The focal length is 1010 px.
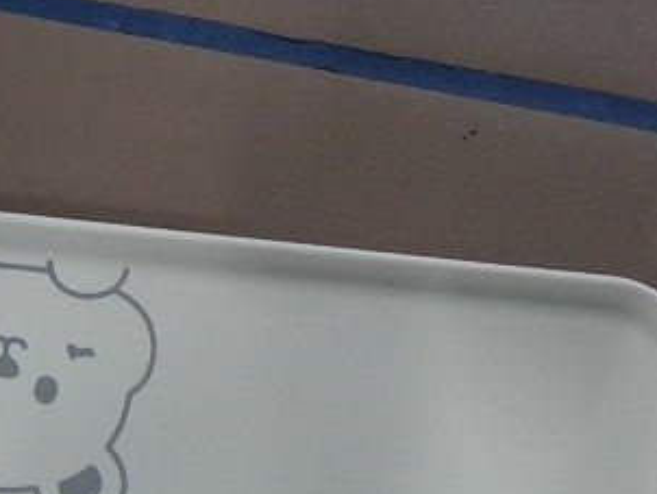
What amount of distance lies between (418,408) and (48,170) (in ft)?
0.498

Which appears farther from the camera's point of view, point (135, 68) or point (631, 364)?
point (135, 68)

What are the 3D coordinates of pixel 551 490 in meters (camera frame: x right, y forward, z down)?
(0.075, 0.332, 0.081)

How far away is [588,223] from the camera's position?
33.9 centimetres

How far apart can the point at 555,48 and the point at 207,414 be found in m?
0.173

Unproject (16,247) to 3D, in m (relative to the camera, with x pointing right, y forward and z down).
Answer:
(-0.107, 0.351, 0.000)

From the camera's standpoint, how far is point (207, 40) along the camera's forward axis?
35.3 cm

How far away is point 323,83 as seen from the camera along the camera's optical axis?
35.0cm

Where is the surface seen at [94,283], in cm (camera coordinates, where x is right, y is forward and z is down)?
(-8.0, 34.8, 1.3)

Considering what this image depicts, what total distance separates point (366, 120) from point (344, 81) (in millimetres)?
16

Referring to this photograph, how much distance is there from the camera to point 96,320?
1.139ft

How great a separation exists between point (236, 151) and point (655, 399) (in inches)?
6.50

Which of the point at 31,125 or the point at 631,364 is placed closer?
the point at 631,364

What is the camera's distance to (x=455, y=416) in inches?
13.24

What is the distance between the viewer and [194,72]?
35.3cm

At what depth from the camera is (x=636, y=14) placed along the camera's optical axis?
1.128ft

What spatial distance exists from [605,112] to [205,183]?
0.139m

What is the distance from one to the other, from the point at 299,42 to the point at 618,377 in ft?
0.519

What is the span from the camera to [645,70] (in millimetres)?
342

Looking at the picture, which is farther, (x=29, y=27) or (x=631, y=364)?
(x=29, y=27)

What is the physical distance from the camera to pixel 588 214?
1.114 ft
